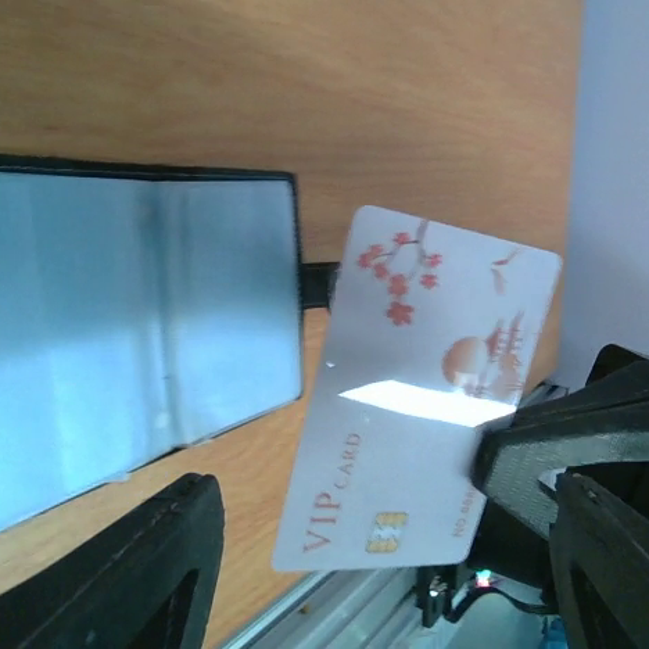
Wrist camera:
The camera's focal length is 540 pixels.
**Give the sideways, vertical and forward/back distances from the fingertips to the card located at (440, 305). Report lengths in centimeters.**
1.2 cm right, 2.0 cm up and 3.9 cm forward.

